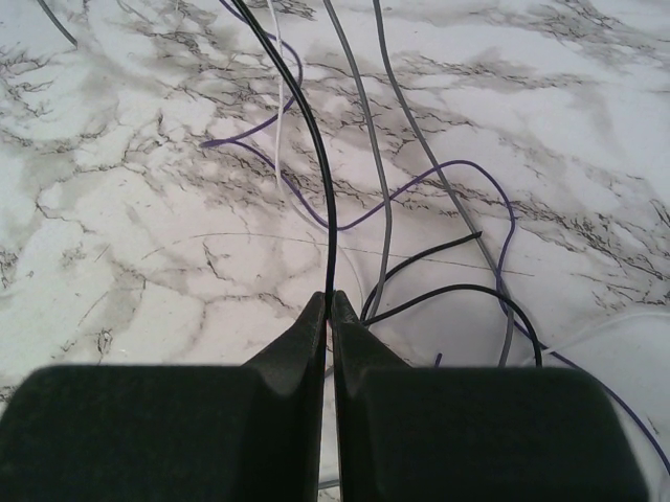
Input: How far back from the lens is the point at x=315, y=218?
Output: 23.6 cm
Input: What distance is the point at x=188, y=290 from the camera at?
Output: 22.6 cm
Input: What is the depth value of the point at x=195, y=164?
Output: 26.3 cm
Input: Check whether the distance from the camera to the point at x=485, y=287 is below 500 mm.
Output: Yes
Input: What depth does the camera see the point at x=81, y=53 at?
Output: 32.4 cm
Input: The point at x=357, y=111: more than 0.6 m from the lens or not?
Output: No
